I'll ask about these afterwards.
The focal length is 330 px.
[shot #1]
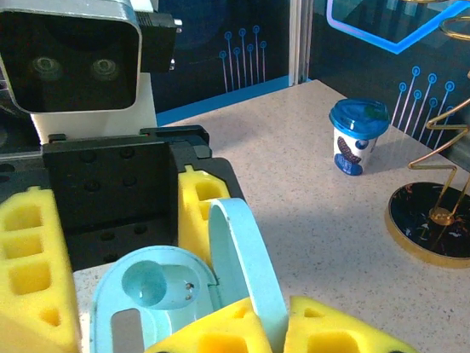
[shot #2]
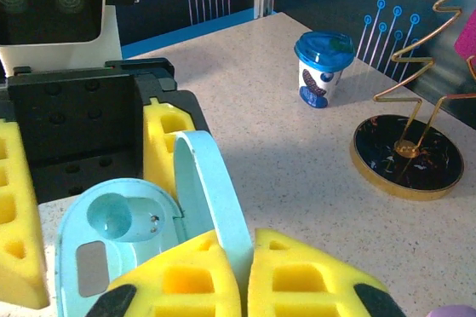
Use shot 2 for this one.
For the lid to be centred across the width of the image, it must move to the left.
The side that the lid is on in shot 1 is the right.
